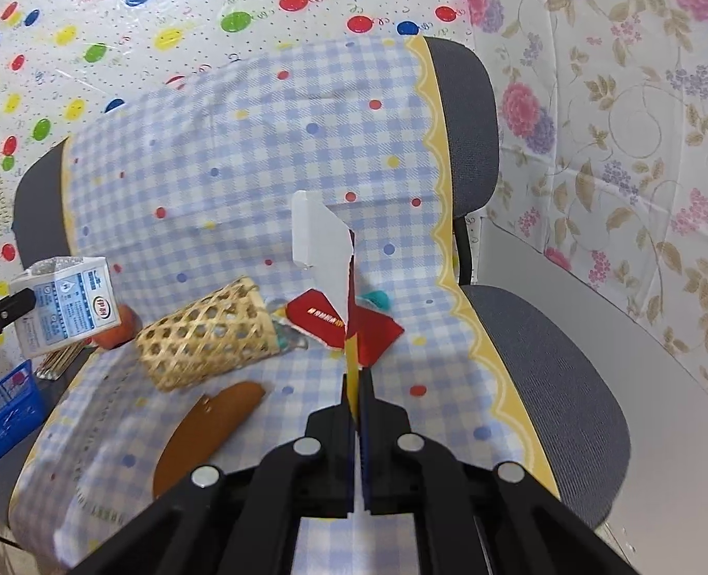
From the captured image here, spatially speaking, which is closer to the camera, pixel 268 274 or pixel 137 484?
pixel 137 484

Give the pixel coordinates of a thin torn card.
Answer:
(323, 251)

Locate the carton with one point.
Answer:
[66, 309]

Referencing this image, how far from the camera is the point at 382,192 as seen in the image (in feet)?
1.27

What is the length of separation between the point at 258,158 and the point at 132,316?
31.5 cm

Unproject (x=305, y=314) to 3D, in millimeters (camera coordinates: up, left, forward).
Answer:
(-32, 57, 372)

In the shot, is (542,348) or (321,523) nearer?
(321,523)

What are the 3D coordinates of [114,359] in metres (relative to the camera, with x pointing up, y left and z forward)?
(-0.101, 0.354, 0.368)

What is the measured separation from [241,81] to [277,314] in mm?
310

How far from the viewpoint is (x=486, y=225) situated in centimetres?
71.5

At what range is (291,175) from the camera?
0.37m

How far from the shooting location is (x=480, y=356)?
0.29m

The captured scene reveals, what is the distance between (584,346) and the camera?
0.48 metres

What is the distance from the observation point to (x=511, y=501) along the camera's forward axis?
0.05m

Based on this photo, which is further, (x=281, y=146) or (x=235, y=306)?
(x=281, y=146)

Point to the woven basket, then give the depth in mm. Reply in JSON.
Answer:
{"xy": [211, 340], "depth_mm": 267}

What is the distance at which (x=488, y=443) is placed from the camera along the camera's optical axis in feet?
0.69

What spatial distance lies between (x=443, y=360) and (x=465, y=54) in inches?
15.70

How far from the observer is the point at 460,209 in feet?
1.31

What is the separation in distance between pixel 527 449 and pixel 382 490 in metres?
0.20

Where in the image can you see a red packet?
(341,324)
